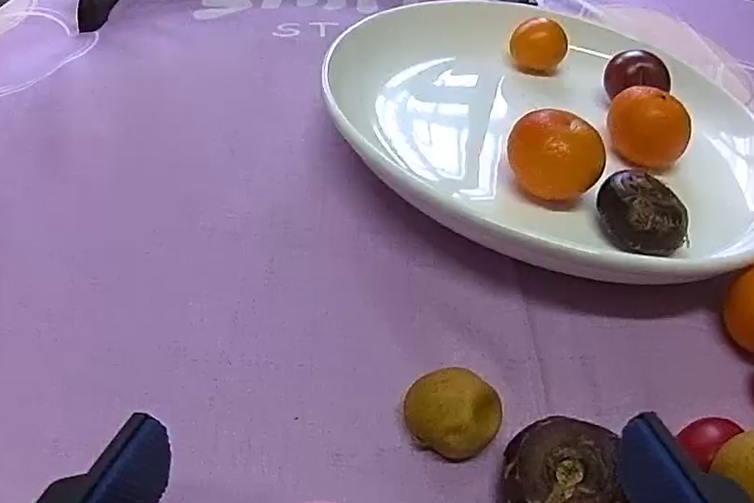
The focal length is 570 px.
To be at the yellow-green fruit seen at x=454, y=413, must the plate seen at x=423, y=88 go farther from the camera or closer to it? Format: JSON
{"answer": "closer"}
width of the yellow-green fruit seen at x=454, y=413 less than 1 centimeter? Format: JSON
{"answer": false}
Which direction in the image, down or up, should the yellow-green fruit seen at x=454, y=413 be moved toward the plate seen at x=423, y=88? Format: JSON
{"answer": "up"}
